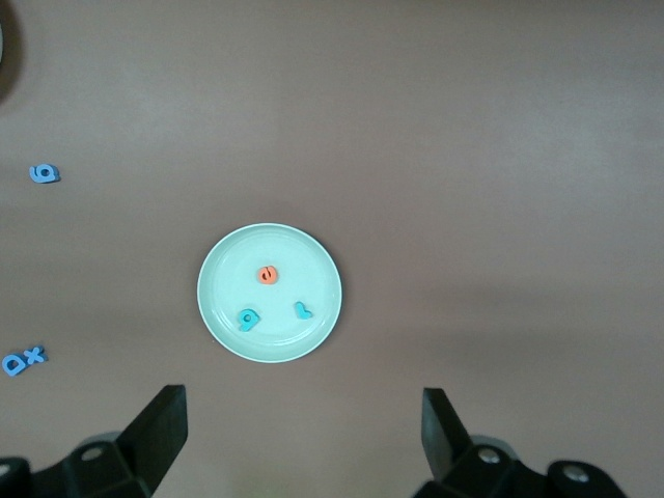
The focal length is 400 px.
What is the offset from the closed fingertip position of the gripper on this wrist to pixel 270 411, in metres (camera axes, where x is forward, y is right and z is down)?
(0.444, -0.087, 0.185)

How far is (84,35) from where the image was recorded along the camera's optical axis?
0.521 metres

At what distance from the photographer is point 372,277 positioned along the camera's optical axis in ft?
1.880

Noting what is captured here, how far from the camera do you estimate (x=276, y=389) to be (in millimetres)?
602

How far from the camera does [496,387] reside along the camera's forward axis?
60.0cm

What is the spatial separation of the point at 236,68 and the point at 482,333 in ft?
1.656

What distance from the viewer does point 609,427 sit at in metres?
0.609

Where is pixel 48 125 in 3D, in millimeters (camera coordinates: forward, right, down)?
(539, -389, -171)

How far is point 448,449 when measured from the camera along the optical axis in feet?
0.377

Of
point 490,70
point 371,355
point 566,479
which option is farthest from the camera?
point 371,355

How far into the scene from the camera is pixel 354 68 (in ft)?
1.729

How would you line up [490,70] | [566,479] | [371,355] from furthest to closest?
[371,355]
[490,70]
[566,479]

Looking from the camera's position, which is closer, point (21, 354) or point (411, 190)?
point (411, 190)

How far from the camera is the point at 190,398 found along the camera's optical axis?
0.606 metres

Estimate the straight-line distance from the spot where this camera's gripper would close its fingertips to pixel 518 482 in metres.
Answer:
0.086

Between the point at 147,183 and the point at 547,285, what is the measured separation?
583 mm

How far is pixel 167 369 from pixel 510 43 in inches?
26.14

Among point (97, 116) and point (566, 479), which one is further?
point (97, 116)

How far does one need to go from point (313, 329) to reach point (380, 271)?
126 mm

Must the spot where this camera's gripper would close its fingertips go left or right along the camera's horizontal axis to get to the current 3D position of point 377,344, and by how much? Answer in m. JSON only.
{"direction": "right", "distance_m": 0.073}

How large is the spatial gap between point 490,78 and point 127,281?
22.69 inches

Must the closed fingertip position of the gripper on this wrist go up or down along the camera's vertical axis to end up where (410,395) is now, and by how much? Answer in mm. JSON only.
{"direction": "down", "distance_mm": 159}

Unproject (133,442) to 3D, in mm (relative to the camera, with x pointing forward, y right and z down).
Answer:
(113, -57, 54)

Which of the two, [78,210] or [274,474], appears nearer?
[78,210]

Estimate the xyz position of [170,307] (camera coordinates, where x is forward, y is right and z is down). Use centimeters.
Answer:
(58.2, -23.9, 8.3)

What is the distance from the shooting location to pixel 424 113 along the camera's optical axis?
1.758ft

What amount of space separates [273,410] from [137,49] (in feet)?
1.776
